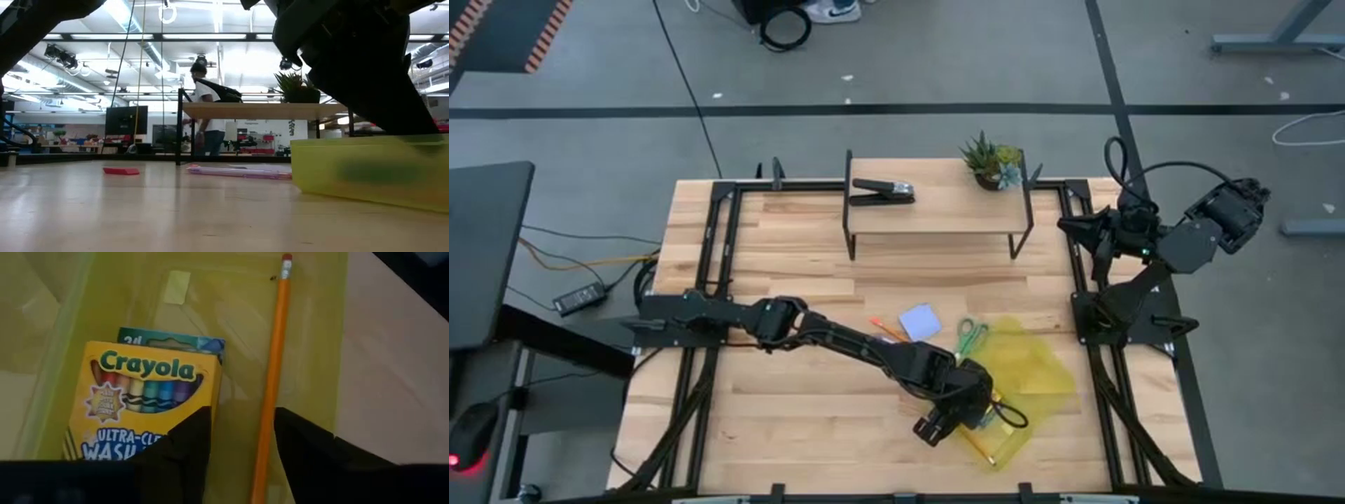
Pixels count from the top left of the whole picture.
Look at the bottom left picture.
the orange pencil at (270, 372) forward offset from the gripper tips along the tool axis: 3.6 cm
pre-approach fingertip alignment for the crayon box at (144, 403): left 5.2 cm; up 0.5 cm
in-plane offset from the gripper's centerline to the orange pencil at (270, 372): right 1.7 cm; up 1.3 cm
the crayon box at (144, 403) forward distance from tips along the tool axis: 0.8 cm
